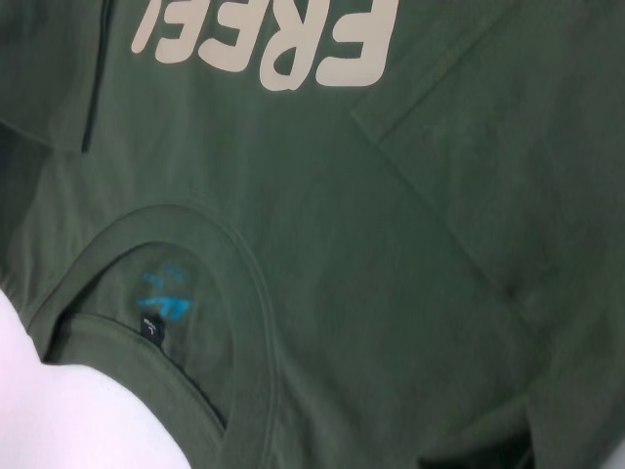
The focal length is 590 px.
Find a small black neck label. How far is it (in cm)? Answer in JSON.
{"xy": [152, 327], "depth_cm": 30.0}
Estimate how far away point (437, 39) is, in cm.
23.4
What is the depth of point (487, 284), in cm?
20.7
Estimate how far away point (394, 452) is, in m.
0.217
